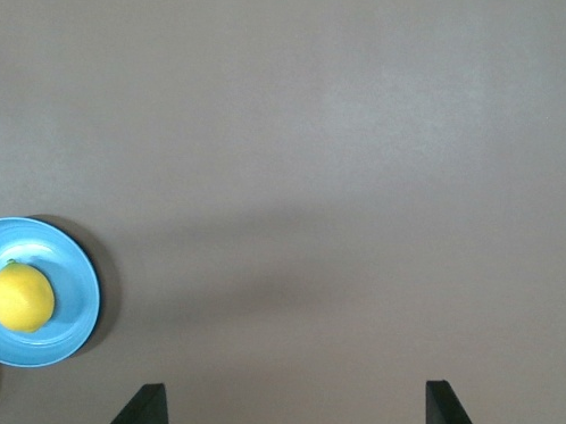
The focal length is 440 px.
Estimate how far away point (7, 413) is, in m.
0.610
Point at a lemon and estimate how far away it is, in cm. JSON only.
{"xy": [21, 297], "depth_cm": 51.9}
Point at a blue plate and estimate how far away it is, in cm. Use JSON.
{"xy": [72, 327], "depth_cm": 57.4}
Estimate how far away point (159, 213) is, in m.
0.568
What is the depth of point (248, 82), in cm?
54.3
